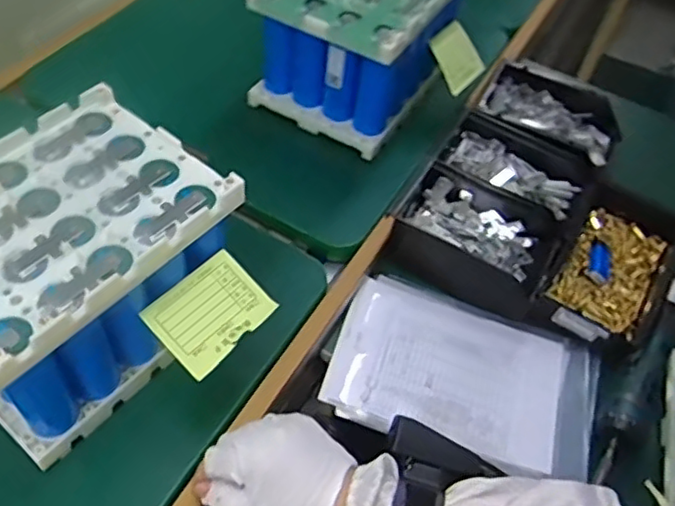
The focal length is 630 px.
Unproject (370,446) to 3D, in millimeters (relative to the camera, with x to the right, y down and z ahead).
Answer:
(31, 185, 611)

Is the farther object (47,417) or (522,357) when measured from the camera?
(522,357)

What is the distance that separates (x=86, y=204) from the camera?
0.483m

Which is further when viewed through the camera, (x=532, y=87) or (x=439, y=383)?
(x=532, y=87)

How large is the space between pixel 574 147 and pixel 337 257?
1.020 feet

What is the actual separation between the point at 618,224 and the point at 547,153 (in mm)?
113

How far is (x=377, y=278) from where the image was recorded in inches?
27.25

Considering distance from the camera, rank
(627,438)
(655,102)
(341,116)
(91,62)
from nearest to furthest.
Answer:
(627,438) < (341,116) < (91,62) < (655,102)

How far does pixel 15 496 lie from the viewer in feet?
1.606

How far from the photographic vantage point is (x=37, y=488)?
0.493m

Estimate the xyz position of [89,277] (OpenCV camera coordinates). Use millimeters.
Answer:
(-176, 17, 442)

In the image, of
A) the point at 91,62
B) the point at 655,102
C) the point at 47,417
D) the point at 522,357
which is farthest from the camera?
the point at 655,102

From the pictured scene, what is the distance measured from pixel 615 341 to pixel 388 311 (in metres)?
0.221

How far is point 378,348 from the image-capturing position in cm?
64.3

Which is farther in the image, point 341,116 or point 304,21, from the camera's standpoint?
point 341,116

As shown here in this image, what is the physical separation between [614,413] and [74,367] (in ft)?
1.541

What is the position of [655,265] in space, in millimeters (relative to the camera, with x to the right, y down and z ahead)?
(335, 13, 692)

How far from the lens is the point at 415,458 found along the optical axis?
49.3cm

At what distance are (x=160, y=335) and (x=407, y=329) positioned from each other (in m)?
0.274

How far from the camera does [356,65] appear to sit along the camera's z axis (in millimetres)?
682

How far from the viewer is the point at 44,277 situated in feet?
1.436

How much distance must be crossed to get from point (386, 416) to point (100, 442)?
10.03 inches

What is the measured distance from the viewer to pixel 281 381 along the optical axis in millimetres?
629
